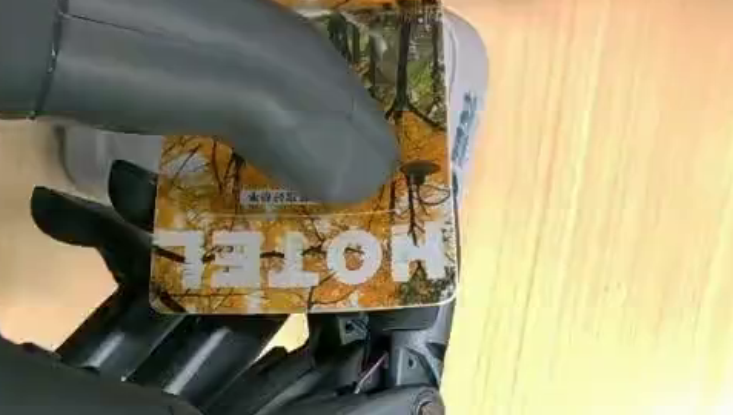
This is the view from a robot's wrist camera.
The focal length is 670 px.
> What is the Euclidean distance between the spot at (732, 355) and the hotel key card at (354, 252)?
14.0 inches
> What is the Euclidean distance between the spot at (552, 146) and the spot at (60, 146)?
7.7 inches
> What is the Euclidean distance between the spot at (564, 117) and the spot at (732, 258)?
6.3 inches
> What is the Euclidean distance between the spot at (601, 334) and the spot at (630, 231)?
2.1 inches
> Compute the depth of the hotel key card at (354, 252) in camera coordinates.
4.6 inches
